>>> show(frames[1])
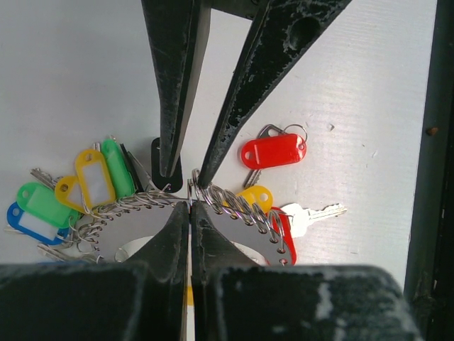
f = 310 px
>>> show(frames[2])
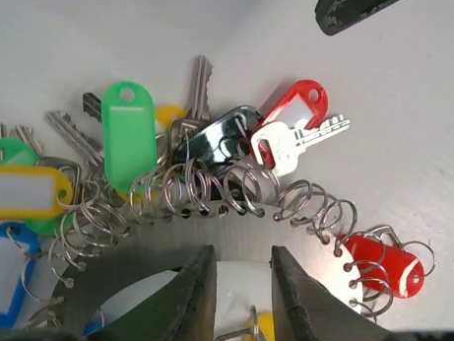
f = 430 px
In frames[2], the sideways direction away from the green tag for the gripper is right.
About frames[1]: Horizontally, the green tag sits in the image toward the left.
